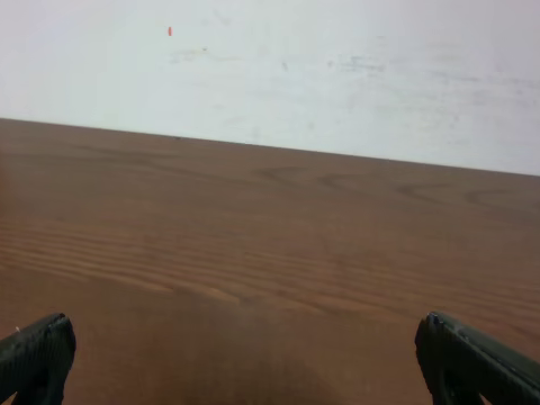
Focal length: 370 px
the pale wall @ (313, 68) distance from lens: 55.2 cm
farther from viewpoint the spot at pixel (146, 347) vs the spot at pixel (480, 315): the spot at pixel (480, 315)
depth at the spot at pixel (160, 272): 33.8 cm
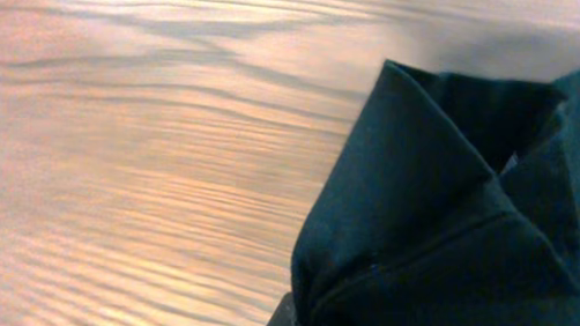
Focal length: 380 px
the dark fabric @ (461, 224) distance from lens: 18.1 cm
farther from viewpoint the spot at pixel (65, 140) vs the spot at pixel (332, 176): the spot at pixel (65, 140)
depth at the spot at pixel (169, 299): 24.7 cm
